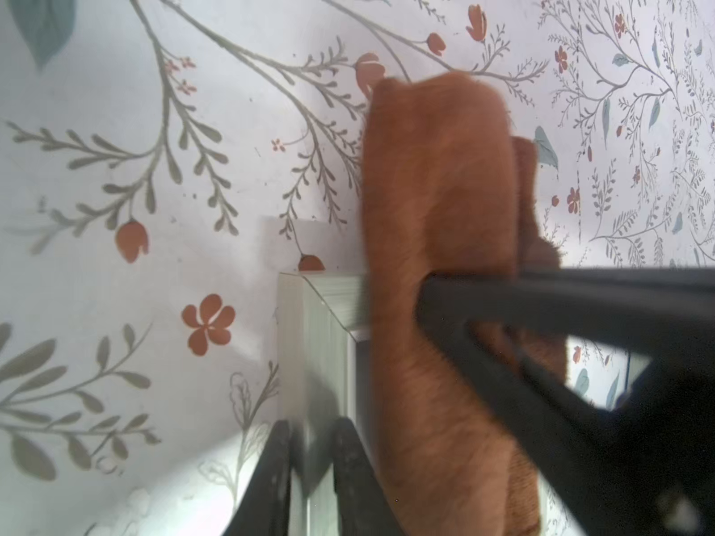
1. Please estimate how far the small brown soft fabric cloth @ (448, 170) lies ahead of the gripper tips along its pointing axis. Report lengths in cm. No need to be exact.
3
2. How far up or down in the gripper frame must the TCP shift to be aligned with the small brown soft fabric cloth? Report lengths in cm. No need to be exact. Count up as positive.
7
3. Which way must you shift to be aligned with the small brown soft fabric cloth: left or right?
right
